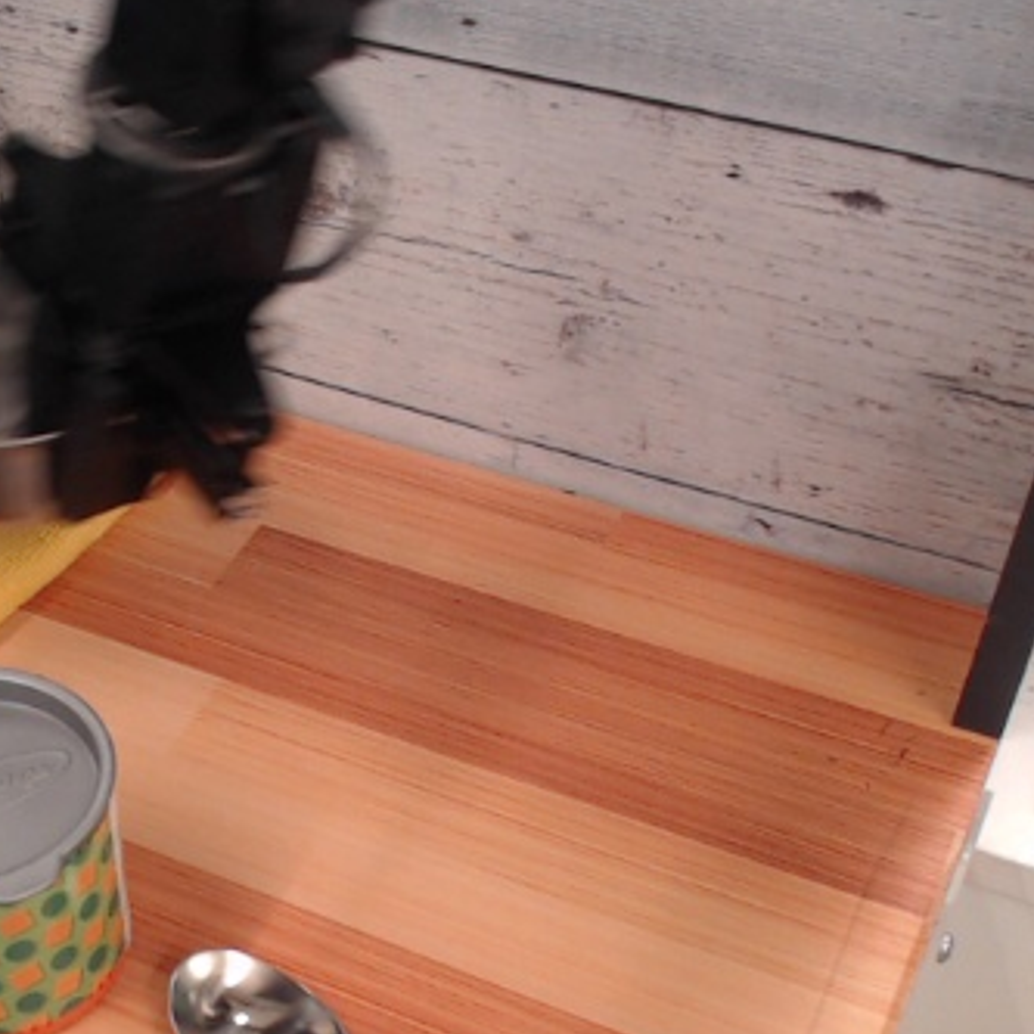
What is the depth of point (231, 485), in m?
0.411
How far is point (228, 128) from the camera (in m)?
0.379
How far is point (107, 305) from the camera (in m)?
0.409
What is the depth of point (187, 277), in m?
0.407
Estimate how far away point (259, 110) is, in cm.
38.6
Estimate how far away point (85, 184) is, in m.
0.400
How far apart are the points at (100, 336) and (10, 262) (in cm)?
3.6
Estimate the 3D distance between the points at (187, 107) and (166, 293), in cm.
4.7
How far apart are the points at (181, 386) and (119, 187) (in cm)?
5.0
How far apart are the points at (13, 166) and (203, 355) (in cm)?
6.9
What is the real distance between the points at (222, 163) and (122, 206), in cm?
2.7
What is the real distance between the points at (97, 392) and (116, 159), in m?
0.054
